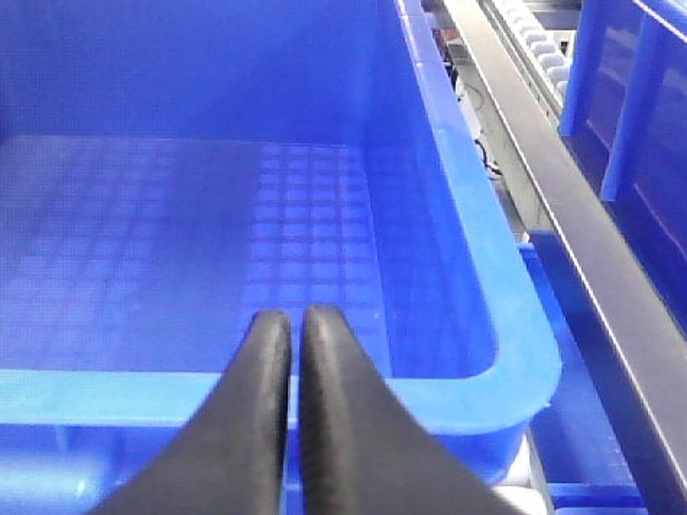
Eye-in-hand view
### How far is the metal rail at pixel 605,284 from my fingertips?
The metal rail at pixel 605,284 is 30.2 centimetres away.

